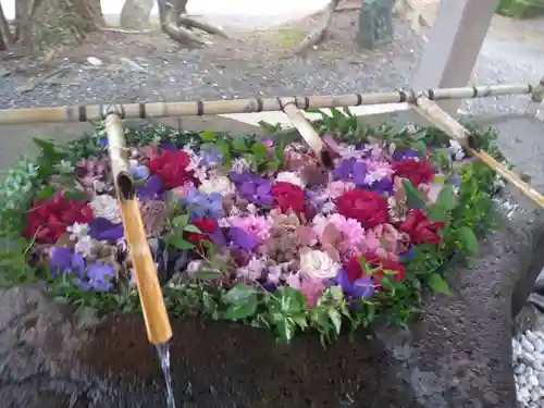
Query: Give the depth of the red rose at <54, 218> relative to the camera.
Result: 148 centimetres.
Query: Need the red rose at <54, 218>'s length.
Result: About 12 centimetres.
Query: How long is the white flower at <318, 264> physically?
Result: About 6 centimetres, I think.
